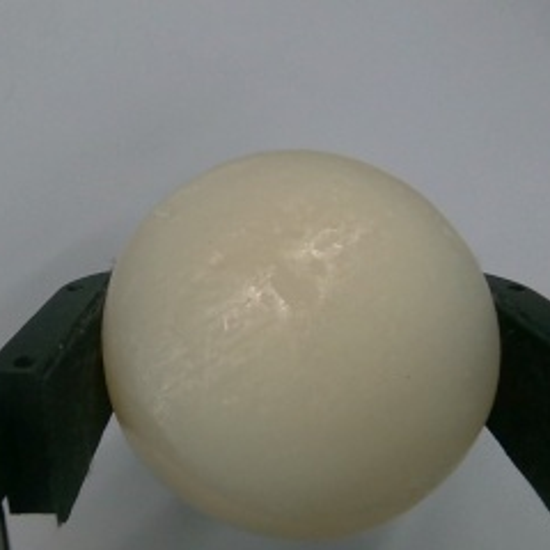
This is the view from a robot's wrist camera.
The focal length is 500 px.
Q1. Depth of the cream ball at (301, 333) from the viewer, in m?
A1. Around 0.070 m

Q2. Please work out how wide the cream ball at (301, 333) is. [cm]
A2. Around 6.1 cm

